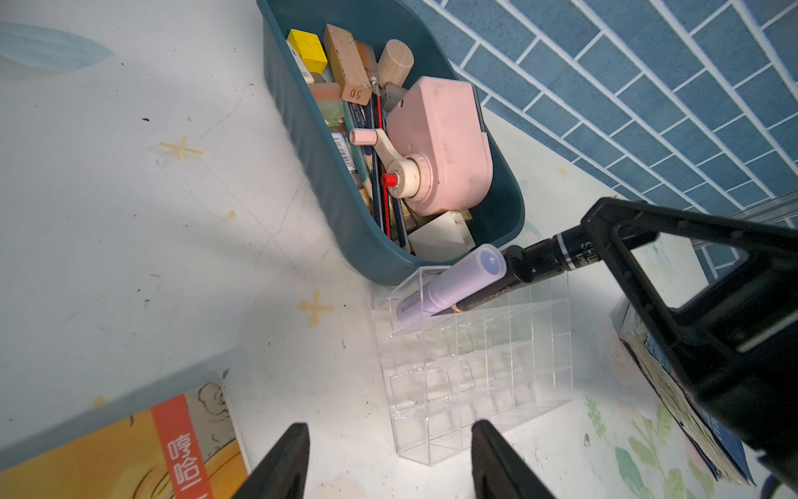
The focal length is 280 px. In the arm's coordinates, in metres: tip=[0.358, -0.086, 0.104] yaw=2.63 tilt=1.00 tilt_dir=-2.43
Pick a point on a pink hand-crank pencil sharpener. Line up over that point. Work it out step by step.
Pink hand-crank pencil sharpener: at (440, 143)
Going straight down, the gripper lands at: (319, 418)
Error right in the picture ≈ 0.047 m
Error up in the picture ≈ 0.162 m
Picture right, in the arm's axes = (cos(yaw), sin(yaw)) = (cos(2.63), sin(2.63)) = (-0.872, 0.490)
Picture up, in the arm's axes = (-sin(yaw), cos(yaw)) = (-0.490, -0.872)
Move = error right · picture right + error up · picture up = 0.047 · (-0.872, 0.490) + 0.162 · (-0.490, -0.872) = (-0.120, -0.118) m
New position = tip + move = (0.358, -0.086) + (-0.120, -0.118) = (0.238, -0.204) m
Length of the move = √((-0.120)² + (-0.118)²) = 0.168 m
Already lined up (within 0.02 m)? 0.168 ≥ 0.02, so no
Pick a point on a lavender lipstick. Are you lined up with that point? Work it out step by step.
Lavender lipstick: at (449, 287)
Going straight down, the gripper lands at: (319, 418)
Error right in the picture ≈ 0.047 m
Error up in the picture ≈ 0.063 m
Picture right, in the arm's axes = (cos(yaw), sin(yaw)) = (cos(2.63), sin(2.63)) = (-0.872, 0.490)
Picture up, in the arm's axes = (-sin(yaw), cos(yaw)) = (-0.490, -0.872)
Move = error right · picture right + error up · picture up = 0.047 · (-0.872, 0.490) + 0.063 · (-0.490, -0.872) = (-0.072, -0.032) m
New position = tip + move = (0.358, -0.086) + (-0.072, -0.032) = (0.286, -0.118) m
Length of the move = √((-0.072)² + (-0.032)²) = 0.079 m
Lined up (within 0.02 m)? 0.079 ≥ 0.02, so no
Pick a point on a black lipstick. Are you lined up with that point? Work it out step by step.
Black lipstick: at (496, 285)
Going straight down, the gripper lands at: (319, 418)
Error right in the picture ≈ 0.066 m
Error up in the picture ≈ 0.061 m
Picture right, in the arm's axes = (cos(yaw), sin(yaw)) = (cos(2.63), sin(2.63)) = (-0.872, 0.490)
Picture up, in the arm's axes = (-sin(yaw), cos(yaw)) = (-0.490, -0.872)
Move = error right · picture right + error up · picture up = 0.066 · (-0.872, 0.490) + 0.061 · (-0.490, -0.872) = (-0.087, -0.021) m
New position = tip + move = (0.358, -0.086) + (-0.087, -0.021) = (0.271, -0.107) m
Length of the move = √((-0.087)² + (-0.021)²) = 0.089 m
Lined up (within 0.02 m)? 0.089 ≥ 0.02, so no
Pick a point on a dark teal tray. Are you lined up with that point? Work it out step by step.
Dark teal tray: at (310, 164)
Going straight down, the gripper lands at: (319, 418)
Error right in the picture ≈ -0.030 m
Error up in the picture ≈ 0.155 m
Picture right, in the arm's axes = (cos(yaw), sin(yaw)) = (cos(2.63), sin(2.63)) = (-0.872, 0.490)
Picture up, in the arm's axes = (-sin(yaw), cos(yaw)) = (-0.490, -0.872)
Move = error right · picture right + error up · picture up = -0.030 · (-0.872, 0.490) + 0.155 · (-0.490, -0.872) = (-0.050, -0.150) m
New position = tip + move = (0.358, -0.086) + (-0.050, -0.150) = (0.308, -0.236) m
Length of the move = √((-0.050)² + (-0.150)²) = 0.158 m
Lined up (within 0.02 m)? 0.158 ≥ 0.02, so no
